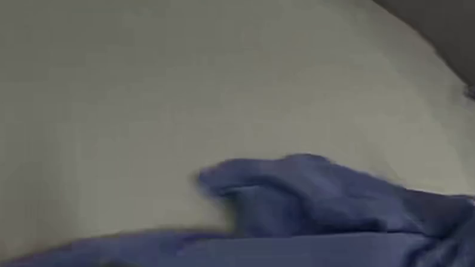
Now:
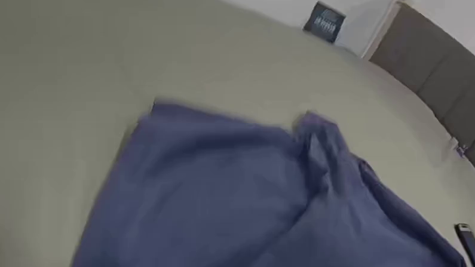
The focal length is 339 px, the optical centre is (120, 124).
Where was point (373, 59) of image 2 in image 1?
out of view
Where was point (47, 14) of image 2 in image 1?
out of view
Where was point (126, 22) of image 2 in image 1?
[47, 34]
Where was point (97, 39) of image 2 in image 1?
[6, 76]
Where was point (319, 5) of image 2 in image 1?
out of view
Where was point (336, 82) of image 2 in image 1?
[319, 37]
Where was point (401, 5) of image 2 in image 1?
out of view
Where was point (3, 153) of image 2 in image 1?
out of view
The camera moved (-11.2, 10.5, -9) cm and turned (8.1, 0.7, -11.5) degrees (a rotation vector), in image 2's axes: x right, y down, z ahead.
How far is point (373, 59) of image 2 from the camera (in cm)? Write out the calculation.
Match in image 1: out of view, so can't triangulate
Depth by eye ≈ 118.8 cm
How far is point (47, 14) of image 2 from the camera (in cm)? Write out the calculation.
Match in image 1: out of view, so can't triangulate
Depth by eye ≈ 55.4 cm
